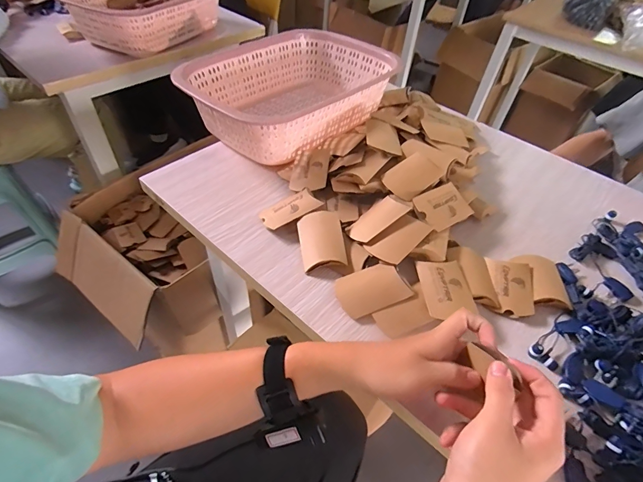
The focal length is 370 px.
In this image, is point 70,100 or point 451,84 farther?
point 451,84

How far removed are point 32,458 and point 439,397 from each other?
1.020 feet

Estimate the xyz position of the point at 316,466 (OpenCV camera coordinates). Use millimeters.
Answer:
(-7, 280, 457)

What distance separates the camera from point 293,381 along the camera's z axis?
35.2cm

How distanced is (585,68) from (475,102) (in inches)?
24.20

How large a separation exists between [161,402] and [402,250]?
1.031 ft

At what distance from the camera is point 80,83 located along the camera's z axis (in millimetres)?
848

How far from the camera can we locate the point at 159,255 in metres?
0.87

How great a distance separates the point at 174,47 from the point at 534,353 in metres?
1.04

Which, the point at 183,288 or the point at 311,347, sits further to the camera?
the point at 183,288

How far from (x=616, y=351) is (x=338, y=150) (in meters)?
0.44

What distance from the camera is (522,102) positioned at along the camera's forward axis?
1887 mm

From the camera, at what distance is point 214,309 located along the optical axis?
2.825ft

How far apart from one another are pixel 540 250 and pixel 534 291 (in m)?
0.10

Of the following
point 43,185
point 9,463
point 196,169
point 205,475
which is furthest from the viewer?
point 43,185

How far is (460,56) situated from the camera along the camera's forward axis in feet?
6.92

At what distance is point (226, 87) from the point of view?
2.358ft

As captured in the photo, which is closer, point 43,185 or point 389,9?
point 43,185

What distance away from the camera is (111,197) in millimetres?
941

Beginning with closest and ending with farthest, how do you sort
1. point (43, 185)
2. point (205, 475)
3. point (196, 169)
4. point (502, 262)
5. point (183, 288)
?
1. point (205, 475)
2. point (502, 262)
3. point (196, 169)
4. point (183, 288)
5. point (43, 185)

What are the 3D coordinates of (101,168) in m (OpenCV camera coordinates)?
(-0.616, -0.203, 1.028)

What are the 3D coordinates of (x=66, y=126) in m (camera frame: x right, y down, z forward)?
(-0.826, -0.372, 1.190)

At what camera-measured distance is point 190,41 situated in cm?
99.3
